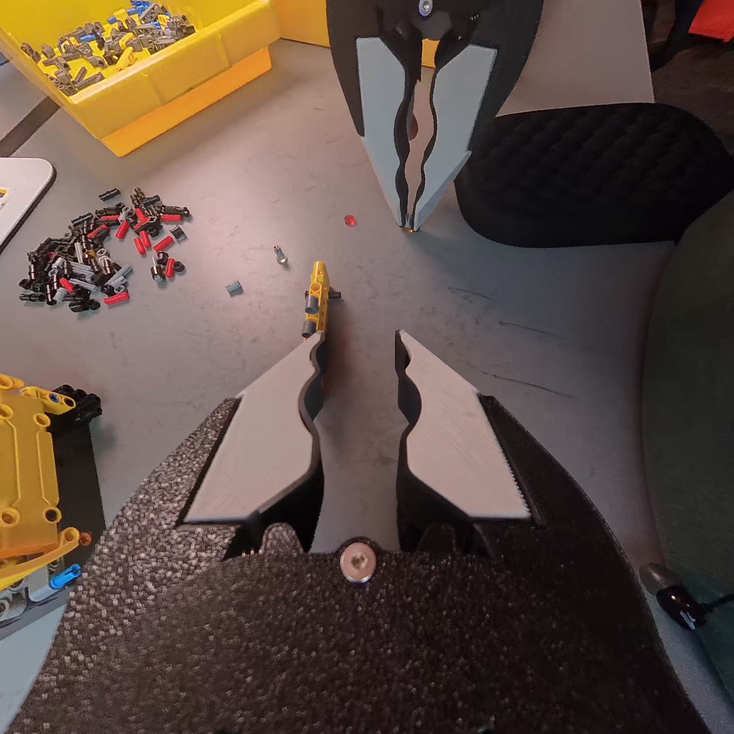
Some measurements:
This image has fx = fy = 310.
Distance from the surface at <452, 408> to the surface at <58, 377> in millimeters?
253

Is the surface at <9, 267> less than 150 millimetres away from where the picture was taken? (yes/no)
no

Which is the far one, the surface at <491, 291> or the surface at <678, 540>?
surface at <491, 291>

